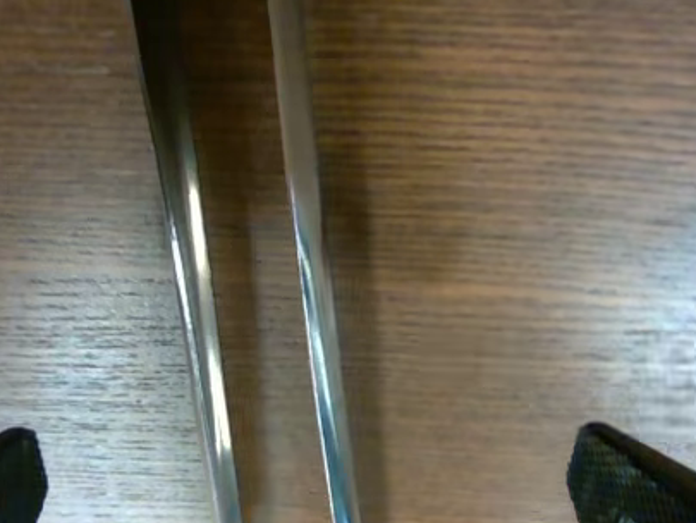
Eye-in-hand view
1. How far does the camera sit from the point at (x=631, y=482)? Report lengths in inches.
~3.2 in
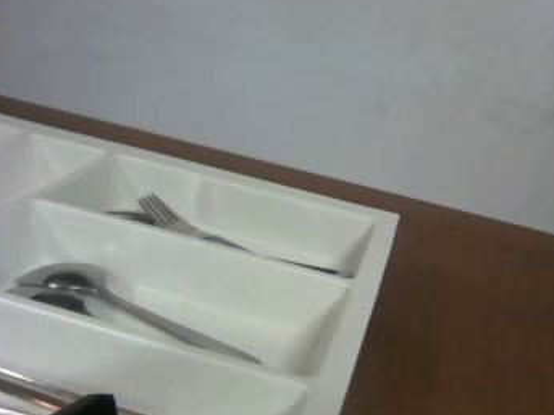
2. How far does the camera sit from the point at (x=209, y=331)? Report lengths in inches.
~14.8 in
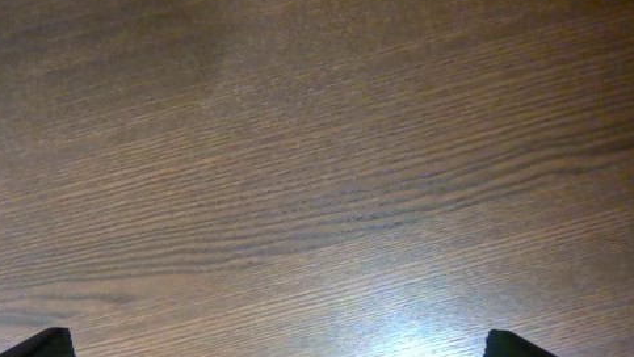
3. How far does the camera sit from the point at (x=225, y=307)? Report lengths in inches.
~9.3 in
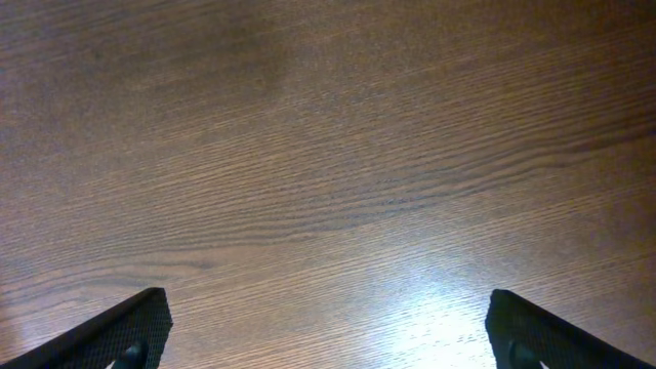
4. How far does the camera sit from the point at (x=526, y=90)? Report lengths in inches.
~9.4 in
